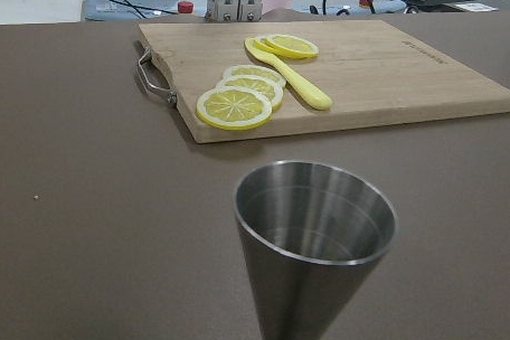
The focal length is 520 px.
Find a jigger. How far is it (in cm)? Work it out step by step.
Position in the image: (315, 227)
Endpoints: (307, 162), (332, 321)
Size in the image = sqrt((332 - 307)^2 + (321 - 162)^2) = 161 px
Actual size: about 4.8 cm
Distance from the camera = focal length * actual size / size in the image = 520 * 4.8 / 161 = 15.5 cm
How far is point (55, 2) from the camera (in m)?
1.029
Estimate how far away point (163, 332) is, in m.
0.243
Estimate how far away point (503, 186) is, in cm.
38.7
